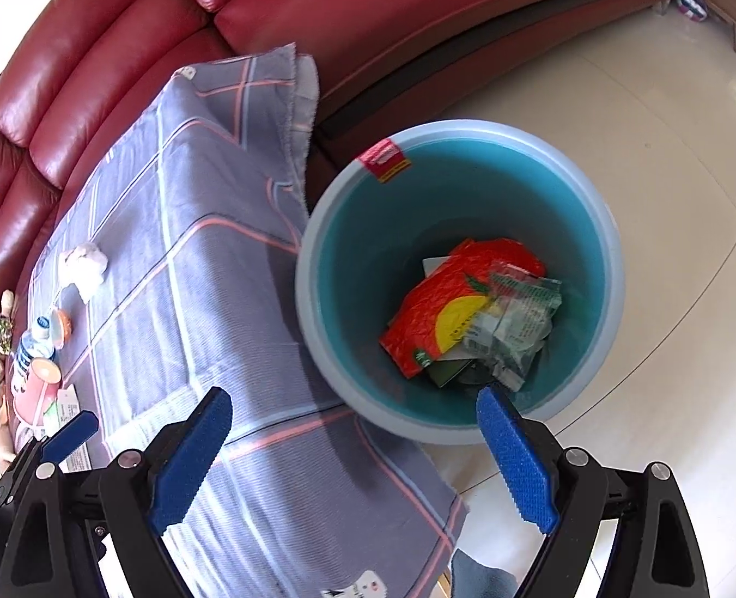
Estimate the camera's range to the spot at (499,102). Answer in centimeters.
About 66.9 cm.

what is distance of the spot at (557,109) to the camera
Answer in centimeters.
About 61.3 cm.

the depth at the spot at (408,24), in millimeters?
About 362 mm.

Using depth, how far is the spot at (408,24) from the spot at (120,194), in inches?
About 17.8 in.

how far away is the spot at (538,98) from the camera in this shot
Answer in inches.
About 25.0 in.

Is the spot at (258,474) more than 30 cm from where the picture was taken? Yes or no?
No.

